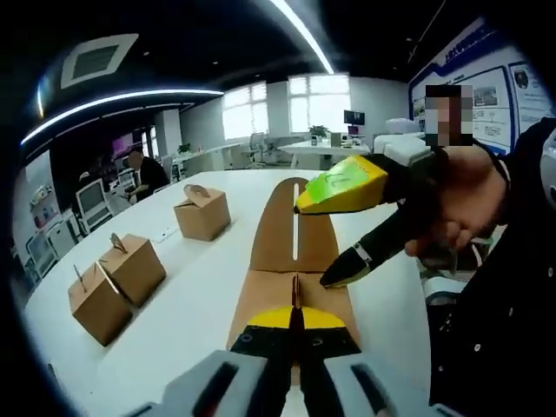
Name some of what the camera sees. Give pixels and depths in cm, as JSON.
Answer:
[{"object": "paper box", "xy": [287, 300], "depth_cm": 13.2}, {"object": "white counter", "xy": [208, 269], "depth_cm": 30.4}]

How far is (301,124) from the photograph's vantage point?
432.6cm

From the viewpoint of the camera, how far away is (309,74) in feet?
11.654

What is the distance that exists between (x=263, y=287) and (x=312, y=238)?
0.061 metres

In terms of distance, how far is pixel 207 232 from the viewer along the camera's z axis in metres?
0.374

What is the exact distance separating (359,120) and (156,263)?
4829 mm

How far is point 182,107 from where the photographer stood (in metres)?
4.482

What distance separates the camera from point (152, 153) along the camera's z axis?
4.746 meters

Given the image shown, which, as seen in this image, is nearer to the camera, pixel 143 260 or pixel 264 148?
pixel 143 260

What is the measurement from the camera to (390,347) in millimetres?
159

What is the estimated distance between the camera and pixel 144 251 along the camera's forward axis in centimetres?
23.2

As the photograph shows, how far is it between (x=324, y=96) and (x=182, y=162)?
3.816 metres

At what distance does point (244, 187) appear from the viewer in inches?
28.76

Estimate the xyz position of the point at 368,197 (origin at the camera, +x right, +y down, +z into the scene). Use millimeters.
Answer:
(41, -14, 92)

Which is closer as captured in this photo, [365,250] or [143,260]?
[365,250]

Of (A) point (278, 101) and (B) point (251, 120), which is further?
(B) point (251, 120)

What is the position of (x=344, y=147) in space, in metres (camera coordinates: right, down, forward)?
(0.704, -1.029, 2.233)

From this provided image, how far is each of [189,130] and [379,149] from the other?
7.016m
